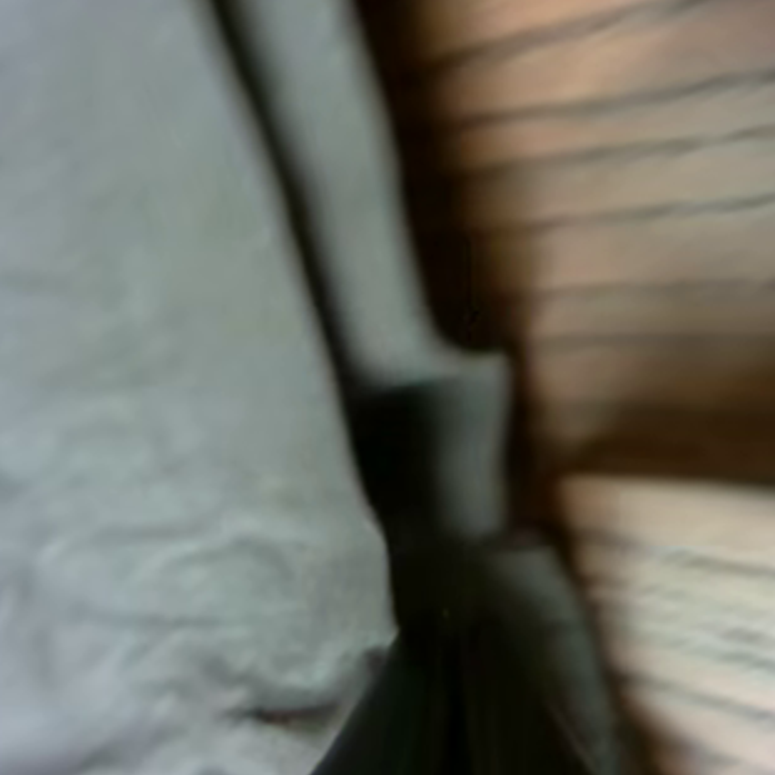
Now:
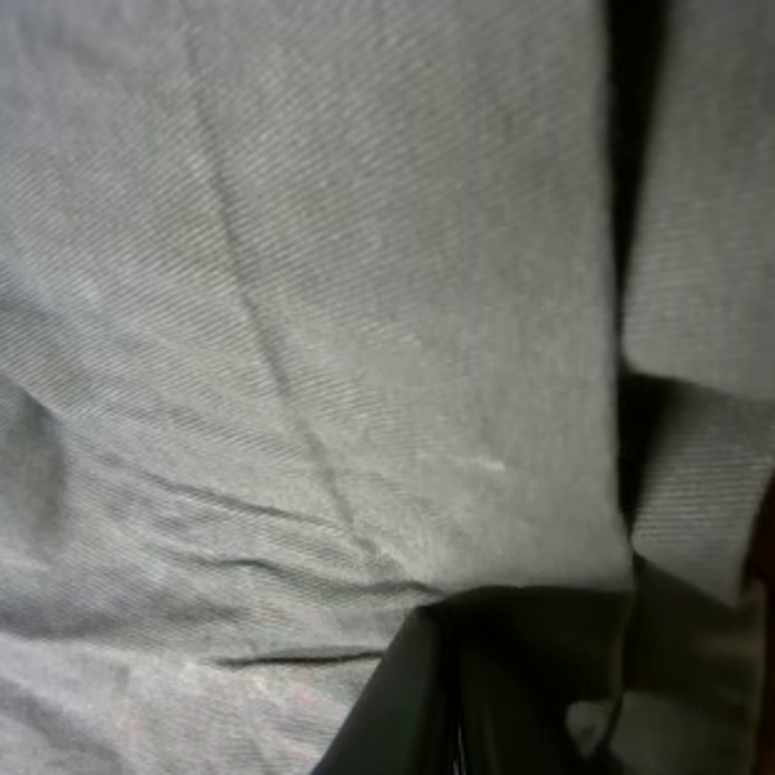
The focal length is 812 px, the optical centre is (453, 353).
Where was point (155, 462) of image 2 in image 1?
[133, 604]
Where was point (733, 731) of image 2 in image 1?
[580, 628]
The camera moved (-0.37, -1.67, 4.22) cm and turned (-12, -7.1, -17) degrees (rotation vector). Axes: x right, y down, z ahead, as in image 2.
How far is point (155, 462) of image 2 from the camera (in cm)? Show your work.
In image 1: (133, 604)
Lens distortion: small
Without the rotation = (133, 604) rotated by (12, 7.1, 17) degrees = (220, 341)
Parallax in y = 341 − 462 = -121 px
Pixels from centre = 341 − 353 = -12 px
Depth = (focal length × move down − pixels from centre × move ahead) ÷ parallax = (812 × (-1.67) − (-12) × 4.22) ÷ (-121) = (-1356.04 − (-50.64)) ÷ (-121) = -1305.4 ÷ (-121) = 10.8 cm
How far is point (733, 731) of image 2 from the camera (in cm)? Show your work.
In image 1: (580, 628)
Lens distortion: small
Without the rotation = (580, 628) rotated by (12, 7.1, 17) degrees = (615, 493)
Parallax in y = 493 − 731 = -238 px
Pixels from centre = 493 − 353 = 140 px
Depth = (focal length × move down − pixels from centre × move ahead) ÷ parallax = (812 × (-1.67) − 140 × 4.22) ÷ (-238) = (-1356.04 − 590.8) ÷ (-238) = -1946.84 ÷ (-238) = 8.2 cm
